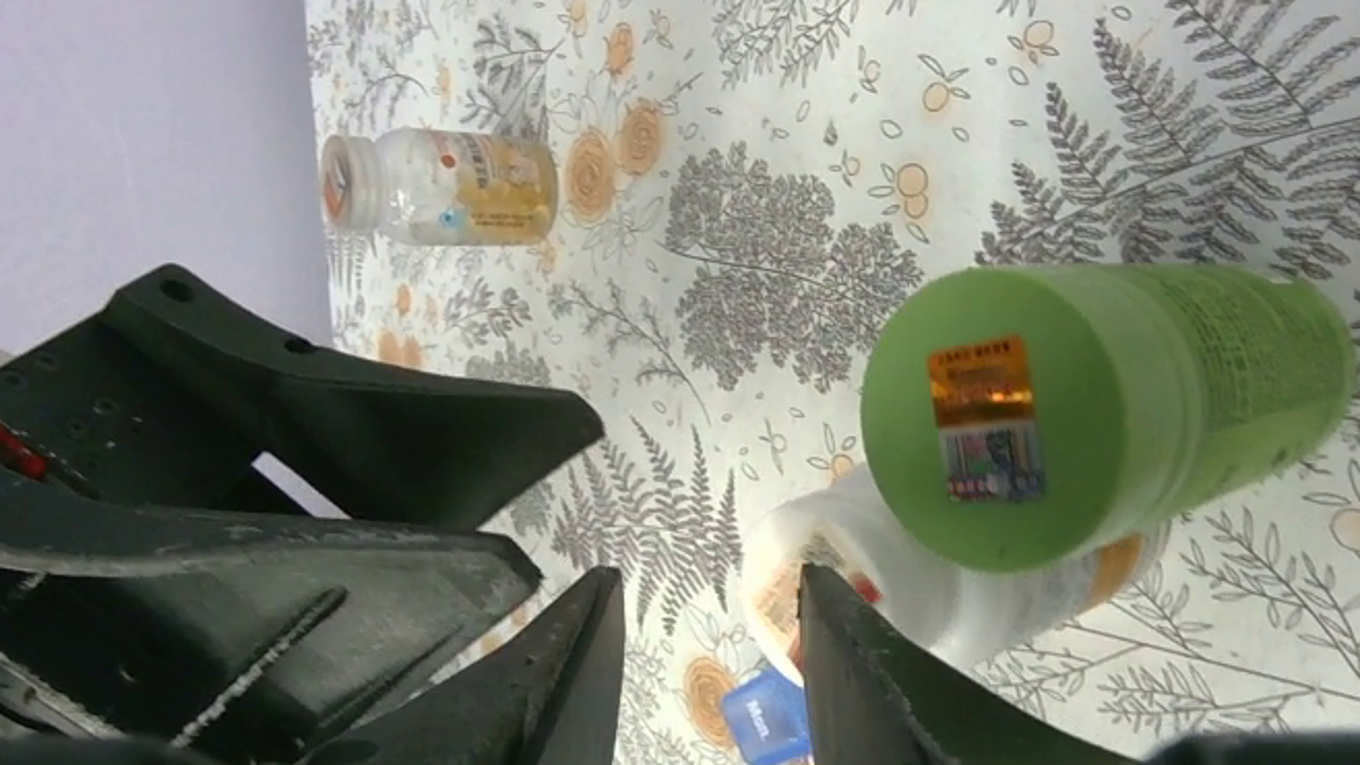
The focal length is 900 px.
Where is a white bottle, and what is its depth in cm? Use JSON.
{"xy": [435, 187], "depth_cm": 38.4}
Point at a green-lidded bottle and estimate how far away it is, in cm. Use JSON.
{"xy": [1092, 393], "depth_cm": 12.7}
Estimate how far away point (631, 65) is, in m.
0.36
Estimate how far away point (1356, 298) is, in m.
0.19
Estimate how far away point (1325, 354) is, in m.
0.18
